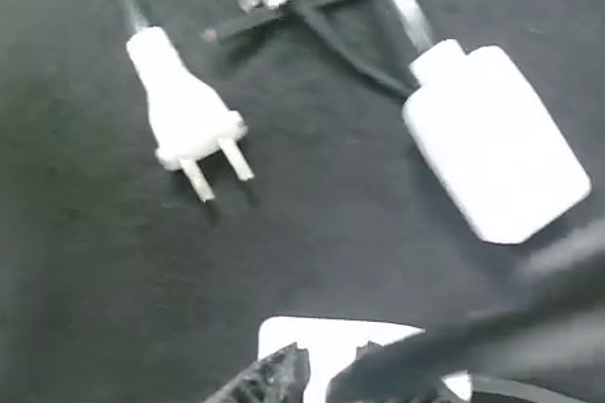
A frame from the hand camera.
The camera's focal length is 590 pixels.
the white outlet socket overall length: 6 cm
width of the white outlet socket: 3 cm
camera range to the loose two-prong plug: 17 cm
